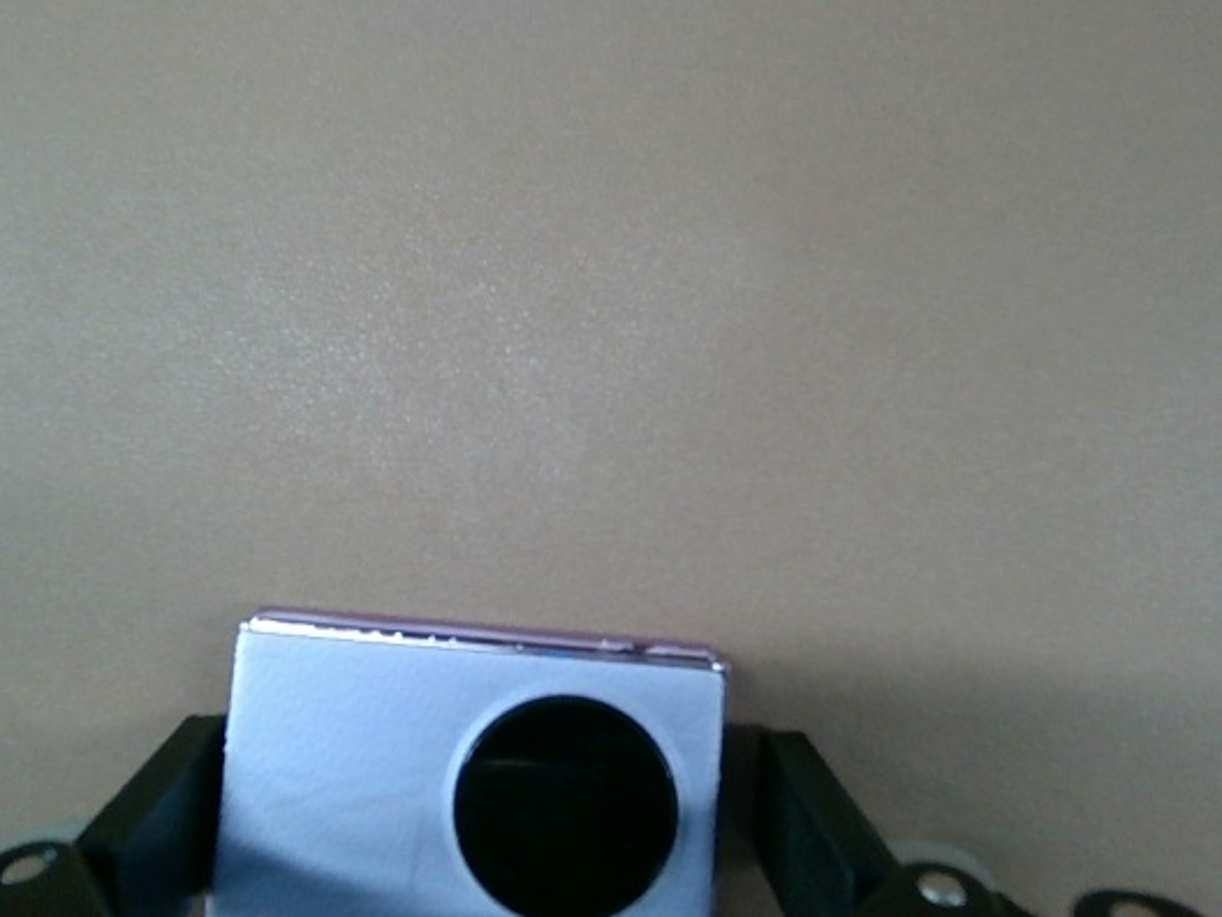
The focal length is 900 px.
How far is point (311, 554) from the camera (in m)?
0.15
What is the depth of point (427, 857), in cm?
12.7
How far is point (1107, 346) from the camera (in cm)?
15.2
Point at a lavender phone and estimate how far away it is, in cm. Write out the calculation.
Location: (477, 783)
Opposite edges: (224, 788), (714, 819)
Span in the image = sqrt((714 - 224)^2 + (819 - 788)^2) = 491 px
Real span: about 7.1 cm
Depth = focal length * real span / span in the image = 900 * 7.1 / 491 = 13.0 cm
